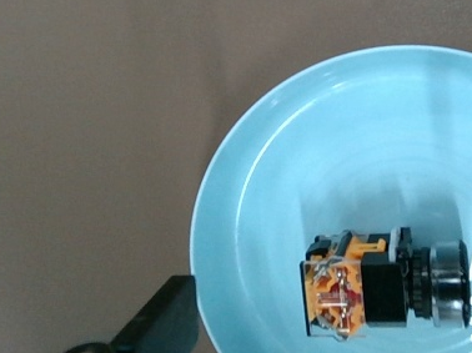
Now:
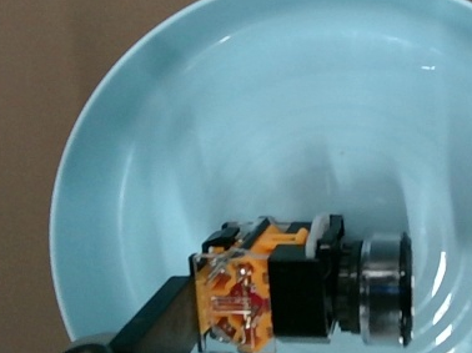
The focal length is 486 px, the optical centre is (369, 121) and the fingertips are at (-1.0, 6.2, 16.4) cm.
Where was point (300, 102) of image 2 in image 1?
[373, 141]
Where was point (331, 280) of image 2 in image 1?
[408, 278]
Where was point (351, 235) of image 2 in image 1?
[418, 242]
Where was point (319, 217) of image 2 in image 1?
[394, 230]
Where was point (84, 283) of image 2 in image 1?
[213, 290]
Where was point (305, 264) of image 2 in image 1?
[389, 267]
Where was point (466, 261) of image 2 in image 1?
out of view
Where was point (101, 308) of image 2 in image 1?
[225, 308]
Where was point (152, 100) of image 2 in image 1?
[262, 146]
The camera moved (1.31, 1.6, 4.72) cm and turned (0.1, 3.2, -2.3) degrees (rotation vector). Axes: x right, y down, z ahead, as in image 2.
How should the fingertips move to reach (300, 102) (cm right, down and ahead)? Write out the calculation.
Same point in image 1: (373, 141)
Lens distortion: small
With the camera's turn undone = (373, 141) rotated by (-0.1, -3.2, 2.3) degrees = (345, 141)
Shift in x = 345 - 300 = 45 px
Pixels from centre = 345 - 369 = -24 px
Depth = (focal length * move right - pixels from centre * move ahead) / shift = (486 * 1.31 - (-24) * 4.72) / 45 = (636.66 - (-113.28)) / 45 = 749.94 / 45 = 16.7 cm
Right of the camera = (x - centre x) * depth / focal length = (300 - 369) * 16.7 / 486 = -2.4 cm
Down from the camera = (y - centre y) * depth / focal length = (102 - 121) * 16.7 / 486 = -0.7 cm
Offset = (right, down, depth) - fingertips = (-2.4, -0.7, 16.7) - (-1.0, 6.2, 16.4) = (-1.4, -6.9, 0.3) cm
Is that point where the fingertips would close? no
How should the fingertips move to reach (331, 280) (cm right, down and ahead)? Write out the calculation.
Same point in image 1: (408, 278)
Lens distortion: small
With the camera's turn undone = (408, 278) rotated by (-0.1, -3.2, 2.3) degrees = (374, 279)
Shift in x = 374 - 331 = 43 px
Pixels from centre = 374 - 369 = 5 px
Depth = (focal length * move right - pixels from centre * move ahead) / shift = (486 * 1.31 - 5 * 4.72) / 43 = (636.66 - 23.6) / 43 = 613.06 / 43 = 14.3 cm
Right of the camera = (x - centre x) * depth / focal length = (331 - 369) * 14.3 / 486 = -1.1 cm
Down from the camera = (y - centre y) * depth / focal length = (280 - 121) * 14.3 / 486 = 4.7 cm
Offset = (right, down, depth) - fingertips = (-1.1, 4.7, 14.3) - (-1.0, 6.2, 16.4) = (-0.1, -1.5, -2.1) cm
Is that point where the fingertips would close? maybe
